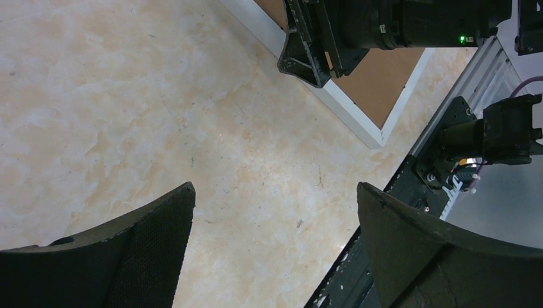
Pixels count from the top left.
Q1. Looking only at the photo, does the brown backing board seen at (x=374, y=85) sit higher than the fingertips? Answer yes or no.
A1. yes

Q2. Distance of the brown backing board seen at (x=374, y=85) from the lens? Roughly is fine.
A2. 41 cm

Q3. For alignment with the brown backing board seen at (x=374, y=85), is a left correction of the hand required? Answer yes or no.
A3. no

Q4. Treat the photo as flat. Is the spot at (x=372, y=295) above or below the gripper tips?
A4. below

